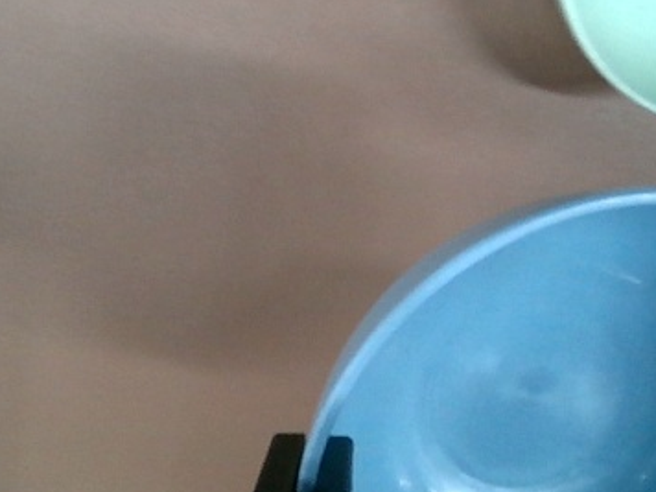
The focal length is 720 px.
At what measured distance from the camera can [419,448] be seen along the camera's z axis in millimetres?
188

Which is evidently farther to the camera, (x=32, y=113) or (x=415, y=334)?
(x=32, y=113)

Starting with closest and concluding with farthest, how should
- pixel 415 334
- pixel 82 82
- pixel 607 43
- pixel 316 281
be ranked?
pixel 415 334 < pixel 607 43 < pixel 82 82 < pixel 316 281

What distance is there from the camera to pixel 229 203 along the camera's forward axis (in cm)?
31.0

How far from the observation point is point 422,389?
0.183 m

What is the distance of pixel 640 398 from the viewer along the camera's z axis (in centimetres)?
18.3

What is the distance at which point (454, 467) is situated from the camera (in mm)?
191

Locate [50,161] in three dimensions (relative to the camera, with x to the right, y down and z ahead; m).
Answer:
(-0.116, -0.036, 0.302)

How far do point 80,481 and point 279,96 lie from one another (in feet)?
0.701

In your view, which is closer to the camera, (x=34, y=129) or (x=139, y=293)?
(x=34, y=129)

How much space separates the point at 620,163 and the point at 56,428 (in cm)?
28.8

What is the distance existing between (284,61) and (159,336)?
0.137 meters

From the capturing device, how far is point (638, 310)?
17.2 centimetres

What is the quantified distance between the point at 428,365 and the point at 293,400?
0.173 m

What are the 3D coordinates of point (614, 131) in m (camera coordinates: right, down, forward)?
(0.123, -0.049, 0.302)

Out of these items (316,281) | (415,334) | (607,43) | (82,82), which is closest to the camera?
(415,334)

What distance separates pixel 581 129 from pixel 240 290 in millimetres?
165

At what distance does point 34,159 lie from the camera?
302 millimetres

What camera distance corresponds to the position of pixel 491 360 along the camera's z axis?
0.599 feet

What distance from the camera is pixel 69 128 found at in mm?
298

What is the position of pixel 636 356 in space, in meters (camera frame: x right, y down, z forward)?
(0.078, 0.028, 0.179)

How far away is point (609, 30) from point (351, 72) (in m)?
0.102

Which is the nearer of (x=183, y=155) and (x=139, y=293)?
(x=183, y=155)
